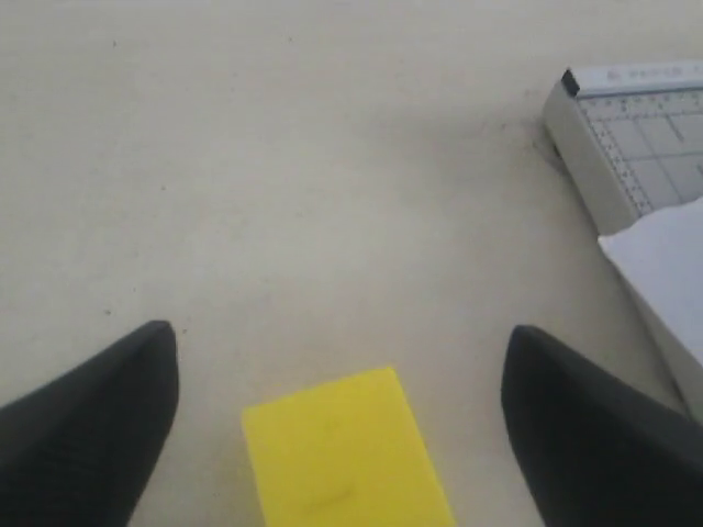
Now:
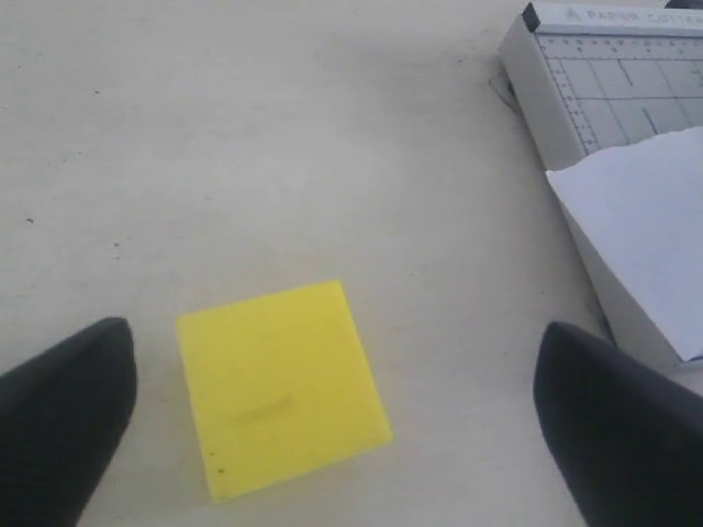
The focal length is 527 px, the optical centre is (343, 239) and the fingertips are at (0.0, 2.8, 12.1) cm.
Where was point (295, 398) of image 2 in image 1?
[356, 489]
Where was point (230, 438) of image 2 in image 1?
out of view
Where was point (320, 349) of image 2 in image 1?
[377, 438]
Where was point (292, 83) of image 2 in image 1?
[341, 164]
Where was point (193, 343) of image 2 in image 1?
[258, 438]
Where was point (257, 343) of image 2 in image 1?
[317, 434]
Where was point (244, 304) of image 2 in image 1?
[304, 397]
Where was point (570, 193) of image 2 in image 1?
[626, 260]
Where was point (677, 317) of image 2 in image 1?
out of view
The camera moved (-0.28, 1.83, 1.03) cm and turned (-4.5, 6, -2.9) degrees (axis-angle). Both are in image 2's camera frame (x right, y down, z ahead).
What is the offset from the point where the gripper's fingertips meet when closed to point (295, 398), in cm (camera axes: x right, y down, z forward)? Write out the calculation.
In image 1: (356, 489)
Lens distortion: small
With the camera's turn undone = (356, 489) rotated by (4.5, -6, 2.9) degrees = (290, 440)
Parallax in y = 440 − 398 = 42 px
Pixels from centre = 440 − 239 = 201 px
Depth = (focal length × move down − pixels from centre × move ahead) ÷ parallax = (527 × 1.83 − 201 × 1.03) ÷ 42 = (964.41 − 207.03) ÷ 42 = 757.38 ÷ 42 = 18.0 cm
Right of the camera = (x − centre x) × depth ÷ focal length = (295 − 343) × 18.0 ÷ 527 = -1.6 cm
Down from the camera = (y − centre y) × depth ÷ focal length = (398 − 239) × 18.0 ÷ 527 = 5.4 cm
From the fingertips = (right, down, depth) − fingertips = (-1.6, 5.4, 18.0) − (0.0, 2.8, 12.1) = (-1.6, 2.6, 5.9) cm
Is that point where the fingertips would close? no
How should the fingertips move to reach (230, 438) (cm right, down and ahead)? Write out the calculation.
In image 1: out of view, so can't triangulate
Estimated depth ≈ 17.0 cm
Right of the camera = (x − centre x) × depth ÷ focal length = (230 − 343) × 17.0 ÷ 527 = -3.6 cm
Down from the camera = (y − centre y) × depth ÷ focal length = (438 − 239) × 17.0 ÷ 527 = 6.4 cm
From the fingertips = (right, down, depth) − fingertips = (-3.6, 6.4, 17.0) − (0.0, 2.8, 12.1) = (-3.6, 3.6, 4.9) cm
Is that point where the fingertips would close? no
